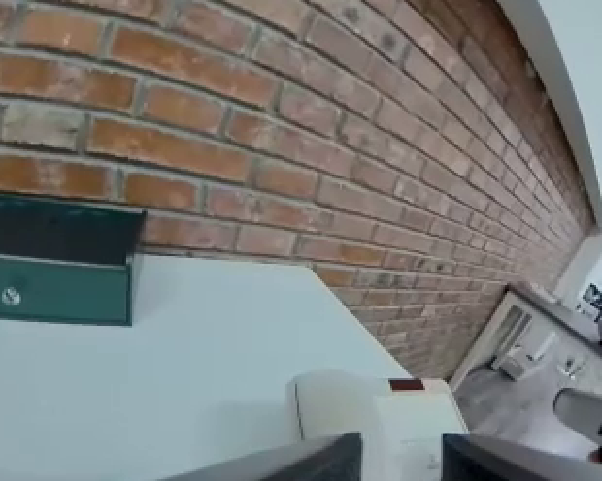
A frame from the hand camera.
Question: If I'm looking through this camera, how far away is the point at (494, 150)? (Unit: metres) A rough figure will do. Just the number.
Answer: 0.73

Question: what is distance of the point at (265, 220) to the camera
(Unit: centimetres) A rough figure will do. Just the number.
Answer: 55

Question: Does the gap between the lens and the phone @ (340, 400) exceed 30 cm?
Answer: no

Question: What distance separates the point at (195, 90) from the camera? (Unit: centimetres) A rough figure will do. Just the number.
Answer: 42

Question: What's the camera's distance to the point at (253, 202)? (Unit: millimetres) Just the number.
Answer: 524

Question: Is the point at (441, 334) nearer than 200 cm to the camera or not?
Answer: yes

